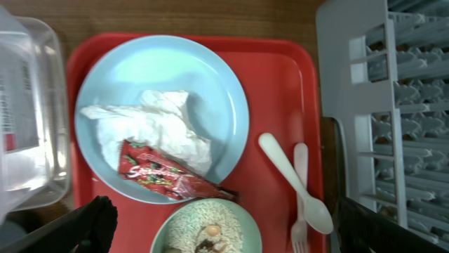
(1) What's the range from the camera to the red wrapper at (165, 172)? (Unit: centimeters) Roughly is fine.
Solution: 24 cm.
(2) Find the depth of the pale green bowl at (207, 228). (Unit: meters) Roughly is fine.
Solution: 0.27 m.
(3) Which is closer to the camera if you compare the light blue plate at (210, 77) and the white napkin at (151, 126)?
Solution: The white napkin.
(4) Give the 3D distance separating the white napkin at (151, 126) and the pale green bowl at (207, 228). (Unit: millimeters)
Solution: 139 mm.
